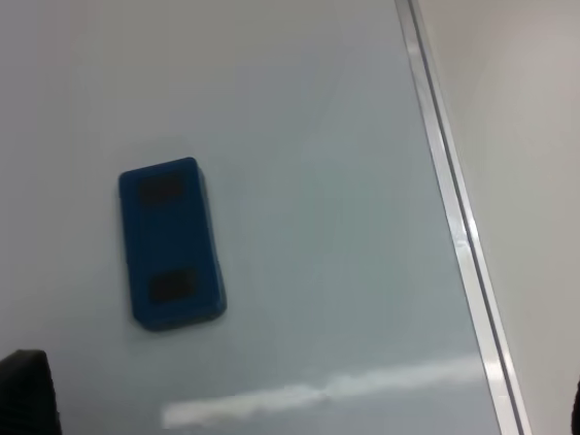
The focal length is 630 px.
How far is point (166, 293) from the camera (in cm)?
38.8
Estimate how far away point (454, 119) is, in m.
0.454
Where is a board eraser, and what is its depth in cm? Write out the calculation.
Position in the image: (175, 280)
Edges: (126, 252), (212, 236)
Apparent span = sqrt((212 - 126)^2 + (252 - 236)^2) = 87 px
Physical span ≈ 5.6 cm
Distance from the camera = focal length * physical span / apparent span = 630 * 5.6 / 87 = 40.6 cm
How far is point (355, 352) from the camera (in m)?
0.384
